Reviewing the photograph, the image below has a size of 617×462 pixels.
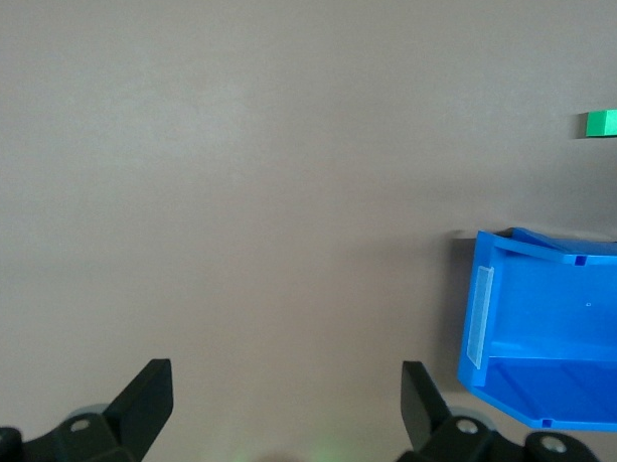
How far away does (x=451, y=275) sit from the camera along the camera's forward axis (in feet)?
1.989

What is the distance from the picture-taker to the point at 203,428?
0.676 metres

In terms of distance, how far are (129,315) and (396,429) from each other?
0.492 meters

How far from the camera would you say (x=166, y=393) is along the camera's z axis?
14.7cm

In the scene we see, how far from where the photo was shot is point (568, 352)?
62.5 cm

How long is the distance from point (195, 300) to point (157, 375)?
1.679 ft

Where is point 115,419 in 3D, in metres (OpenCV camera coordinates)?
(-0.057, 0.056, 0.114)

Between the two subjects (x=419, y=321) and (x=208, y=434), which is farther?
(x=208, y=434)

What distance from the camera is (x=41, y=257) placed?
62.4 cm

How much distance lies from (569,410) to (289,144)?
537 mm

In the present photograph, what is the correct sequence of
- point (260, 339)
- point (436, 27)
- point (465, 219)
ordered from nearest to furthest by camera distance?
point (436, 27) < point (465, 219) < point (260, 339)

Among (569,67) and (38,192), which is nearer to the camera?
(569,67)

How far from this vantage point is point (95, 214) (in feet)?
1.993

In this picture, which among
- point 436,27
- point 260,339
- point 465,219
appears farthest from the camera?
point 260,339

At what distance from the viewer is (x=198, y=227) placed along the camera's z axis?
0.606m

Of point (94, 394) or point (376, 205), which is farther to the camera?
point (94, 394)

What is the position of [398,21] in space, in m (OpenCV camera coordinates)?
(0.123, -0.288, 0.537)

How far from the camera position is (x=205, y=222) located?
604mm

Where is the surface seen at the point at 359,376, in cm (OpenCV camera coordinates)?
(8.6, 24.4, 64.6)

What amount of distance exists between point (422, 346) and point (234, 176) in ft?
1.329

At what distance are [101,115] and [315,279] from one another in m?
0.404

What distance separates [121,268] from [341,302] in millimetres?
357

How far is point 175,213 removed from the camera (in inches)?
23.72
